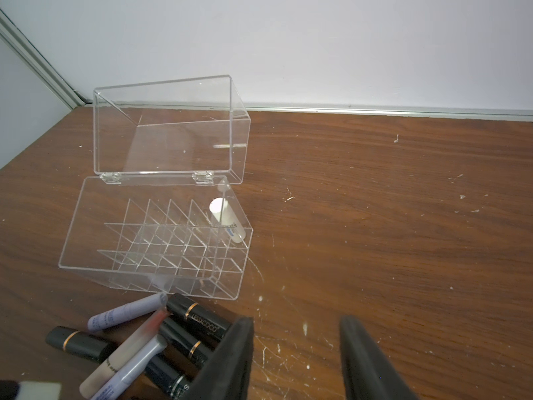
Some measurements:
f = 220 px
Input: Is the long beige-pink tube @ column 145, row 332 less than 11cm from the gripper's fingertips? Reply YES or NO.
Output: NO
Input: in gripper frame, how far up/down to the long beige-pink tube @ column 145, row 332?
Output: down 14.1cm
